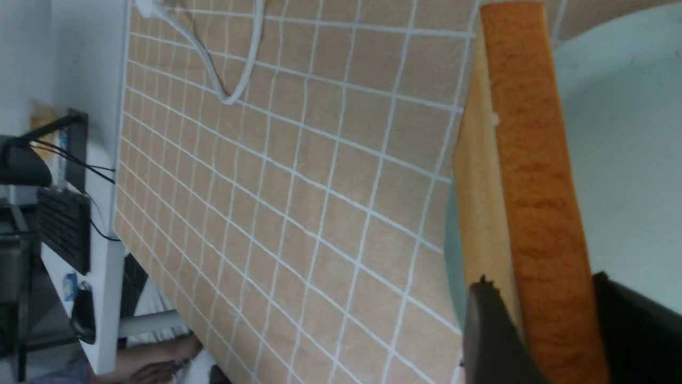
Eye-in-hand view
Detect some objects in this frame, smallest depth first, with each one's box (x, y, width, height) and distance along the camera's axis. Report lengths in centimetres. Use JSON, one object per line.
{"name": "light green plate", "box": [444, 4, 238, 320], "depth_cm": 20.2}
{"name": "black computer mouse", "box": [69, 287, 27, 58], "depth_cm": 102.3}
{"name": "black keyboard", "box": [37, 188, 54, 87], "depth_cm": 112.4}

